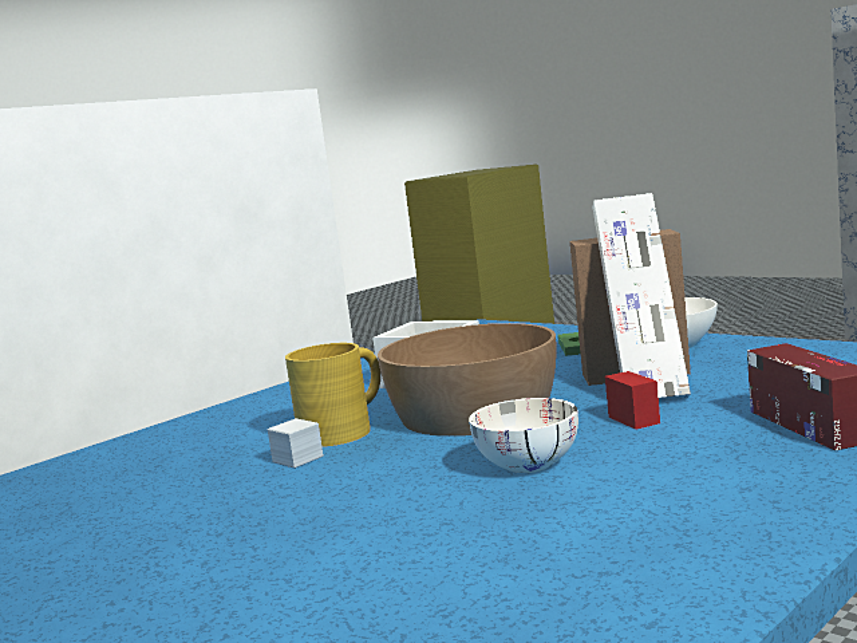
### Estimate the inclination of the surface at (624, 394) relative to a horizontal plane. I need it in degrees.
90°.

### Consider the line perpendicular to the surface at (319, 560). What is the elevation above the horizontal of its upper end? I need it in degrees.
90°.

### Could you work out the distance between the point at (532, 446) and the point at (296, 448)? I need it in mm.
212 mm.

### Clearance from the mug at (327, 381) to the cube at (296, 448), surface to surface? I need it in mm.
14 mm.

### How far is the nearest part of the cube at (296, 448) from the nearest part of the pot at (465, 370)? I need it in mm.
76 mm.

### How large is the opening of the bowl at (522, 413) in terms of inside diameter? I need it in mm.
76 mm.

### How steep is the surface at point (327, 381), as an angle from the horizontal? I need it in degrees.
90°.

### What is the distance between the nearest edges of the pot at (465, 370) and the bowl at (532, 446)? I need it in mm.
40 mm.

